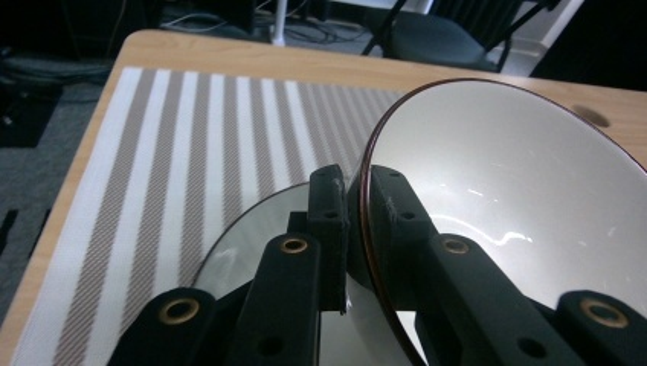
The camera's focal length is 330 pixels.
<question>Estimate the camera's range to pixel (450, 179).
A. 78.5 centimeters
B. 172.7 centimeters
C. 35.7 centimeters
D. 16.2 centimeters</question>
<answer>D</answer>
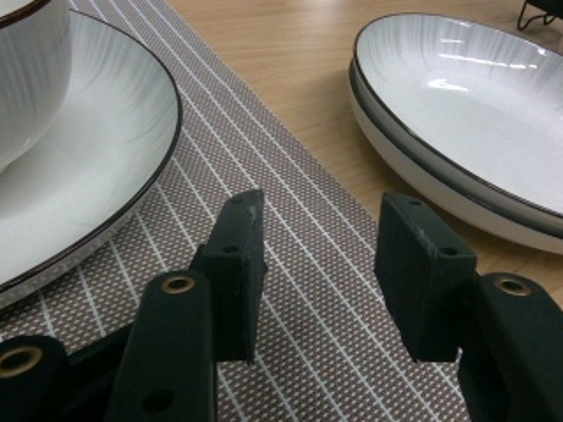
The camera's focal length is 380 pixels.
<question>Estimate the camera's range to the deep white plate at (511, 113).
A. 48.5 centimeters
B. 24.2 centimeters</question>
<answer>B</answer>
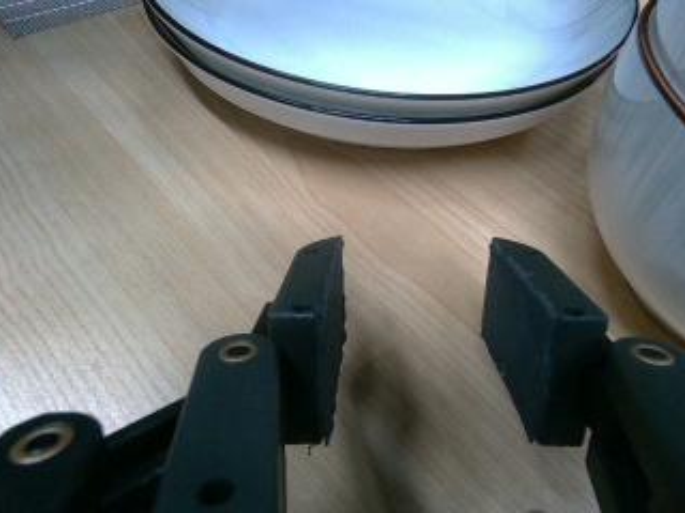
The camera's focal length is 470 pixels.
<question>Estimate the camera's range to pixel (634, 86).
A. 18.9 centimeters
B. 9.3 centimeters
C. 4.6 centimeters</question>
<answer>B</answer>
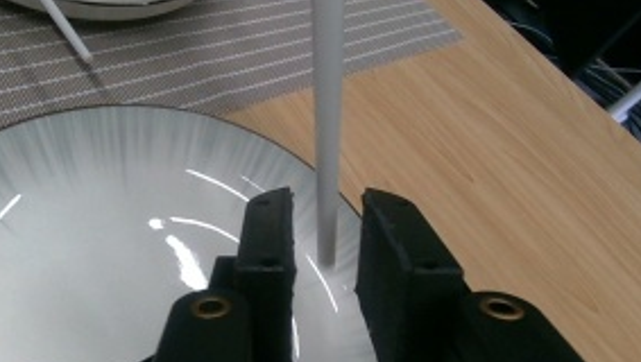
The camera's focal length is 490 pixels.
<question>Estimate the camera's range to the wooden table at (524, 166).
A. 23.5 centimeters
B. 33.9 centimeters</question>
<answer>B</answer>
